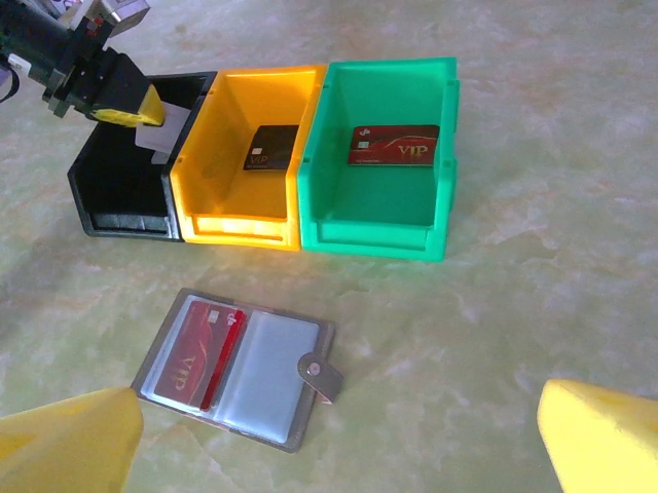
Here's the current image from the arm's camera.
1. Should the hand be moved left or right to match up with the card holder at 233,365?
left
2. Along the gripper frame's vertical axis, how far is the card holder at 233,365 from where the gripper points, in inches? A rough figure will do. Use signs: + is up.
-6
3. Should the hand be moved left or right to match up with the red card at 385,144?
right
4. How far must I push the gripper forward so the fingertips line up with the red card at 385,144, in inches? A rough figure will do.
14
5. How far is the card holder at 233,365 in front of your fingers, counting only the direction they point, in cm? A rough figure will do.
19
